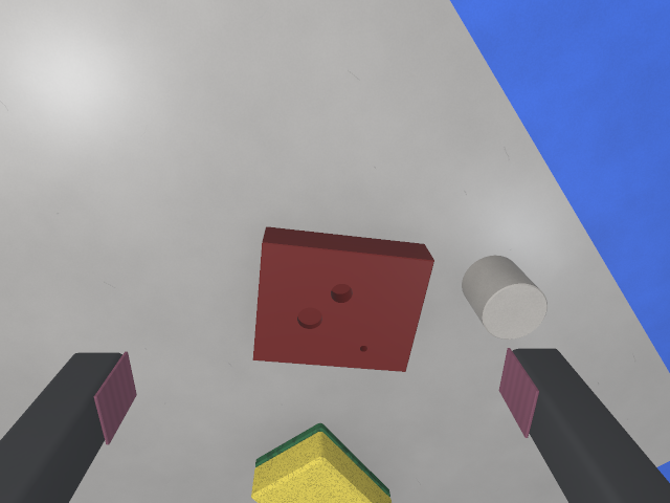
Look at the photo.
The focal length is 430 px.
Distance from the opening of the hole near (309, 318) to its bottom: 0.4 cm
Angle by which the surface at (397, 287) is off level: 0°
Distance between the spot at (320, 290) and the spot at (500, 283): 8.9 cm
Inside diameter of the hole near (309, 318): 1.3 cm
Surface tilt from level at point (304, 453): 90°
